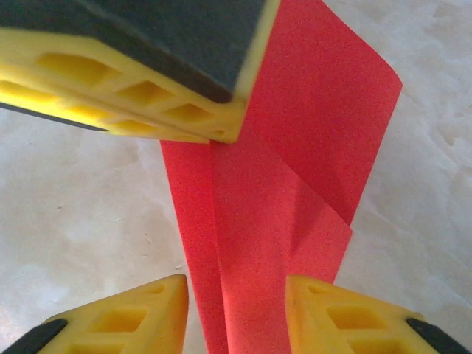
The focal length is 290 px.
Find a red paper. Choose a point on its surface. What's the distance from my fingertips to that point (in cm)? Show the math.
Where the fingertips would meet: at (238, 289), depth ≈ 9.3 cm
Red paper: at (327, 99), depth ≈ 15.5 cm
Forward = object depth - fingertip depth = 15.5 - 9.3 = 6.2 cm
Right of the fingertips ≈ 4.8 cm
Down from the fingertips ≈ -7.8 cm
Total distance = √(forward² + right² + down²) = √(6.2² + 4.8² + (-7.8)²) = 11.1 cm
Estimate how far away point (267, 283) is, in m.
0.115
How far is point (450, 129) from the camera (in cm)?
15.7
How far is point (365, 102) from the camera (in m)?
0.158
